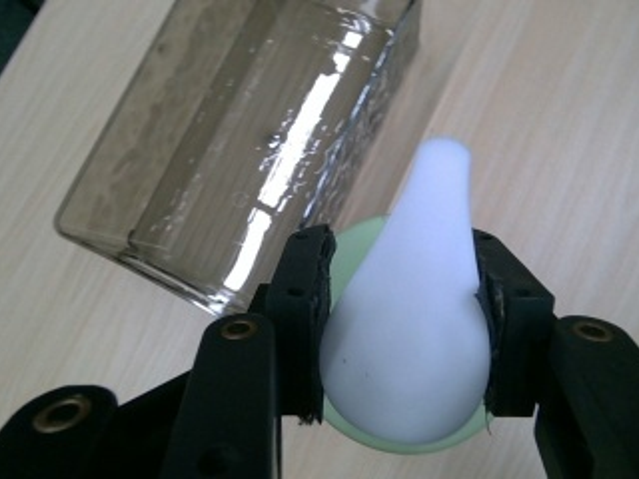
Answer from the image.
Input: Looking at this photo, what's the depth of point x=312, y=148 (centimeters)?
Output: Maybe 34.7 centimeters.
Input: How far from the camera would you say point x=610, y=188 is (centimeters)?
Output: Depth: 30.1 centimeters.
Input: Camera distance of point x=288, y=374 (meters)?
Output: Around 0.081 meters.
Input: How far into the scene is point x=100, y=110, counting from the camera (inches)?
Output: Its depth is about 15.3 inches.
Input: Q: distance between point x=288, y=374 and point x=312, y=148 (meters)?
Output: Straight line: 0.283 meters.
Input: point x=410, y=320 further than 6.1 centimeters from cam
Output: Yes.
